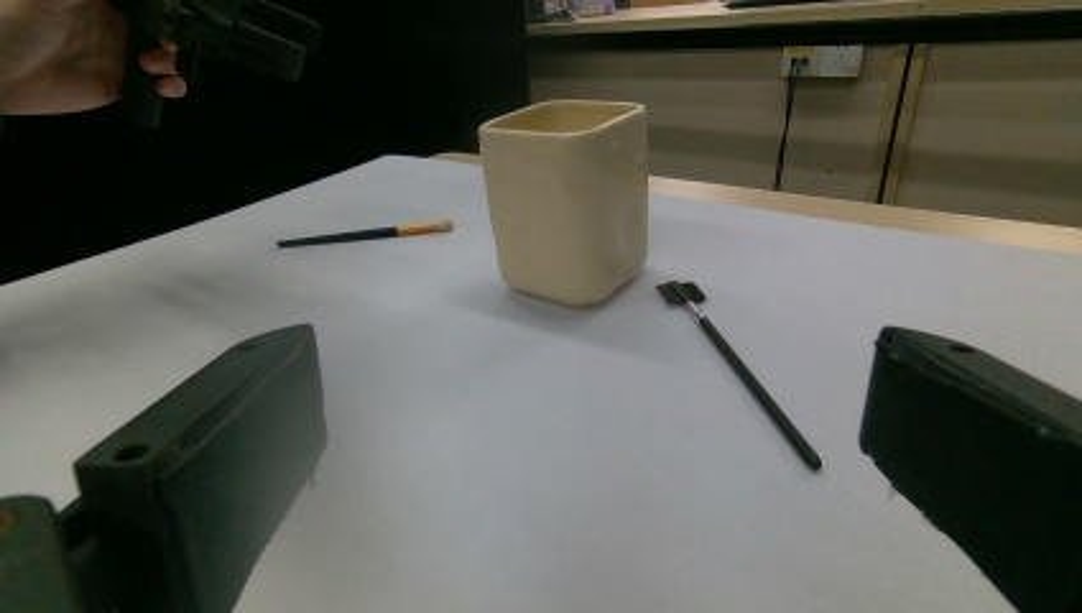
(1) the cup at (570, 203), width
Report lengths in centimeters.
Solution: ~9.9 centimeters.
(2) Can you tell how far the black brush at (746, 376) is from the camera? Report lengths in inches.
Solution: ~10.8 inches.
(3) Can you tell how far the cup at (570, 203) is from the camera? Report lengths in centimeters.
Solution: ~31.0 centimeters.
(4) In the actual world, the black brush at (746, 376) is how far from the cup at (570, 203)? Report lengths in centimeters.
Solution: ~13.1 centimeters.
